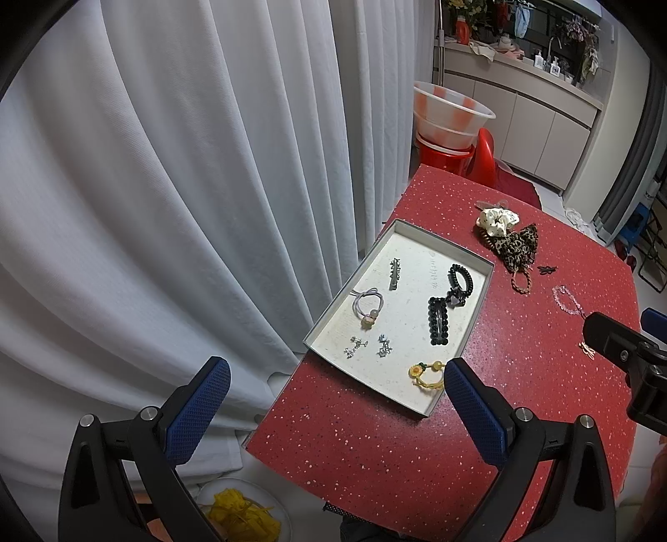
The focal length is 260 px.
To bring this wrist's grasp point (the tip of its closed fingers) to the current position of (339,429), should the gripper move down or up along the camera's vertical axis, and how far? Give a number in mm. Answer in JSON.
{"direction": "down", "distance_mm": 167}

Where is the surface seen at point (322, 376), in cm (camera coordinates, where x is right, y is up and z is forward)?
(-1.9, -13.6, 36.4)

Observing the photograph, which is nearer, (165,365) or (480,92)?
(165,365)

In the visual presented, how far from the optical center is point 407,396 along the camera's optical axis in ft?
1.085

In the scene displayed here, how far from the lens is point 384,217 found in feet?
3.602

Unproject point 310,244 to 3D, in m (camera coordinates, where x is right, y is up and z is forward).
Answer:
(-0.055, 0.091, 0.572)

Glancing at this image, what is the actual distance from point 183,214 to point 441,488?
20.04 inches

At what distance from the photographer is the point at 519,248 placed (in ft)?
1.338

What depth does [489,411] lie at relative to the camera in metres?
0.070

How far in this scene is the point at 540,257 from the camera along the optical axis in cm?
42.7

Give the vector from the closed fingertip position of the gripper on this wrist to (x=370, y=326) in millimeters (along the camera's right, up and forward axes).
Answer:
(55, -29, 263)

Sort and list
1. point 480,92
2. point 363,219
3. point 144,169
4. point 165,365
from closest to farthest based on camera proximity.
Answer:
point 144,169, point 165,365, point 363,219, point 480,92

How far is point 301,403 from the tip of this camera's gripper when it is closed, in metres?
0.259

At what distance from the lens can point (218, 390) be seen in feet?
0.311

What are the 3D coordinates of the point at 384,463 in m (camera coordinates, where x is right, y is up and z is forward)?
(0.067, -0.243, 0.285)

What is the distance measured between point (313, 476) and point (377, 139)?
85.0 cm

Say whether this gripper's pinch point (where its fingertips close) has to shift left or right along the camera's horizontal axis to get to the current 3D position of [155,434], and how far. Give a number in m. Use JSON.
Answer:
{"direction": "left", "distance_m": 0.057}

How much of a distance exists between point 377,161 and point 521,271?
22.53 inches

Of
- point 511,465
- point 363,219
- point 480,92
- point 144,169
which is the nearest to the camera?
point 511,465

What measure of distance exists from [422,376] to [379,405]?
0.242 feet

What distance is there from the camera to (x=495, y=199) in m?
0.531

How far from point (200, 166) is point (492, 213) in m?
0.538

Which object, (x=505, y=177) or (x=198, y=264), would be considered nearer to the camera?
(x=198, y=264)

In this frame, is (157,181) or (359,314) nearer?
(157,181)

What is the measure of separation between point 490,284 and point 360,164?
1.722 feet

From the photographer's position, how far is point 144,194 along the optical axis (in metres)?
0.232

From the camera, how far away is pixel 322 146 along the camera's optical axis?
458 mm
